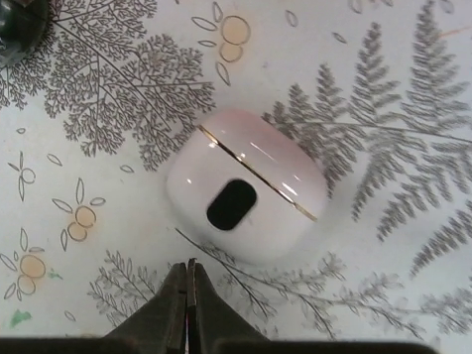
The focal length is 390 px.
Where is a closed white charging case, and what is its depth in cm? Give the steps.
Position in the image: (246, 199)
Opposite edges: (185, 145), (304, 230)
Size in the image = √((304 - 185)² + (230 - 145)²) = 146 px
Physical size ≈ 5.0 cm
Depth = focal length × physical size / size in the image = 390 × 5.0 / 146 = 13.4 cm
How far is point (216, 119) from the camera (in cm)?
13.5
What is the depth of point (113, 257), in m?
0.169
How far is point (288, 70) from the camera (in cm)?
14.2
